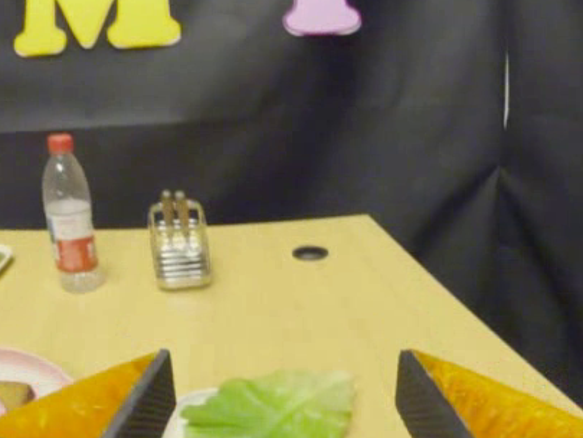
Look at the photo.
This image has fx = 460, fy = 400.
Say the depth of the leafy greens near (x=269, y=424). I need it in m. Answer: around 0.33 m
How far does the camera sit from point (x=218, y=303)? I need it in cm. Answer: around 58 cm
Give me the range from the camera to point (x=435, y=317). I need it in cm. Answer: around 53 cm
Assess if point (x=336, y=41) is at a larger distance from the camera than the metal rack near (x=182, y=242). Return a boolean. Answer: true
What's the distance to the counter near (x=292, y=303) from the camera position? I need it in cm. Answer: around 59 cm
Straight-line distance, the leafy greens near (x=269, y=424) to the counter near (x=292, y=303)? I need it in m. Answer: around 0.27 m
